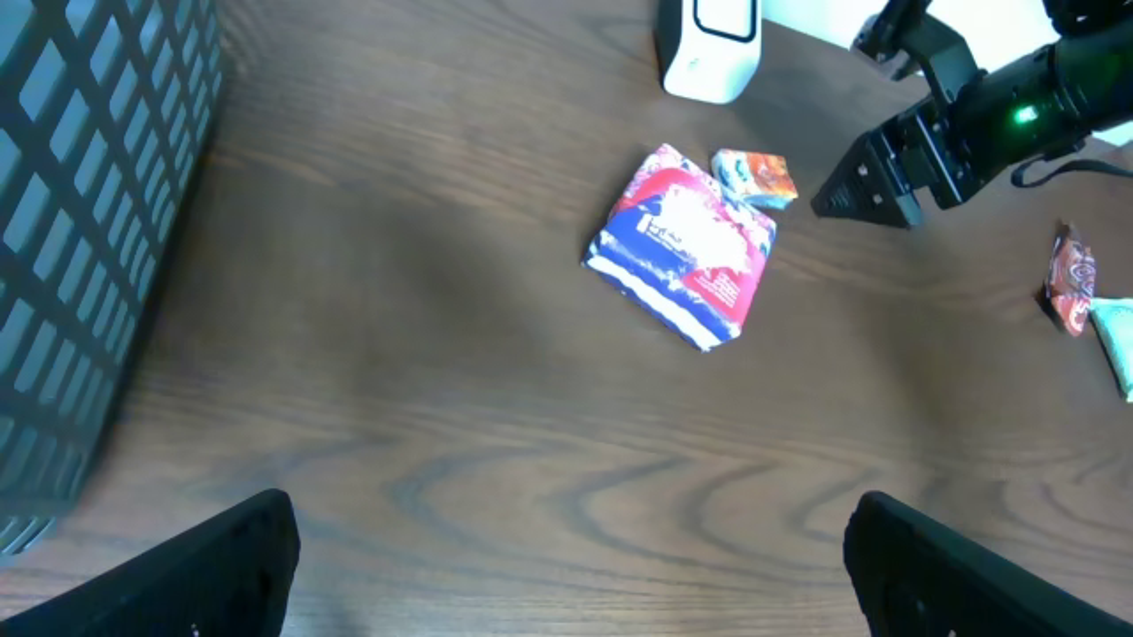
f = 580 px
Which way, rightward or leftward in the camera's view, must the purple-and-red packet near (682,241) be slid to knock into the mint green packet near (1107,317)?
Rightward.
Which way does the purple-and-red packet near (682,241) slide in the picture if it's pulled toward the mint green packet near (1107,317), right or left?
Right.
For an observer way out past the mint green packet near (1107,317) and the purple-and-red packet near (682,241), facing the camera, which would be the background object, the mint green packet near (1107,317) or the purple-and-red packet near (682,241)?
The purple-and-red packet.
